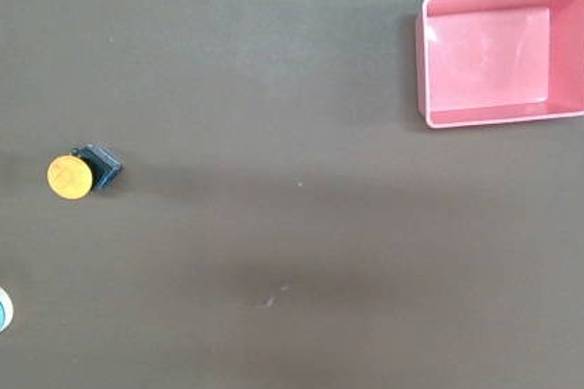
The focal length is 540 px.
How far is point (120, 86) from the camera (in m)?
0.527
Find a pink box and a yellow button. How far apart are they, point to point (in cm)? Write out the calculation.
Pink box: pixel (505, 56), depth ≈ 51.7 cm
Yellow button: pixel (70, 175), depth ≈ 47.4 cm
Difference across the image ≈ 41.9 cm
Depth difference = 51.7 - 47.4 = 4.3 cm
Total distance = √(difference across the image² + depth difference²) = √(41.9² + 4.3²) = 42.1 cm
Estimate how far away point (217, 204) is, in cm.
55.9
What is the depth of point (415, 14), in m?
0.510
